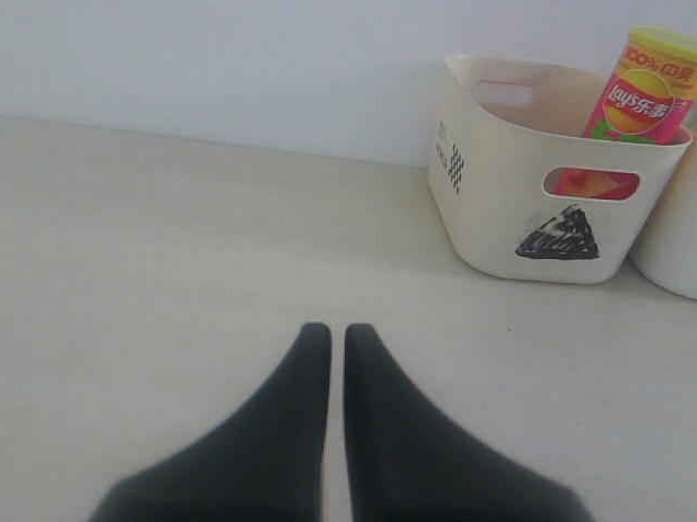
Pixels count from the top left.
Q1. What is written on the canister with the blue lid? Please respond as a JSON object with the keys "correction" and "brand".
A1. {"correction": "The lid of the canister is yellow, not blue.", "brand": "Lay's"}

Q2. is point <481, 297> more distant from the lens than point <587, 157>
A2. yes

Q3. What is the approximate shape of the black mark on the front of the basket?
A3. Roughly triangular.

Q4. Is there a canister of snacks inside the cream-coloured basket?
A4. Yes, there is.

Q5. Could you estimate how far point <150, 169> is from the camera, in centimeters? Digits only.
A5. 44.8

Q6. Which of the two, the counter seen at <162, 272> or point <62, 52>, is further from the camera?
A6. point <62, 52>

